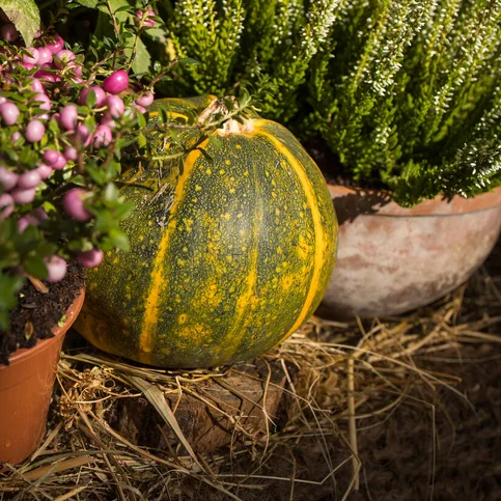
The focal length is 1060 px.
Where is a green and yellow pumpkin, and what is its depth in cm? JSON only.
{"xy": [217, 253], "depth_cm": 81.6}
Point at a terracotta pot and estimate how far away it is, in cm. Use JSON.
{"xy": [407, 248], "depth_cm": 101.4}
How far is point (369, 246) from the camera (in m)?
1.009
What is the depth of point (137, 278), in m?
0.822
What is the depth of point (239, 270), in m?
0.821
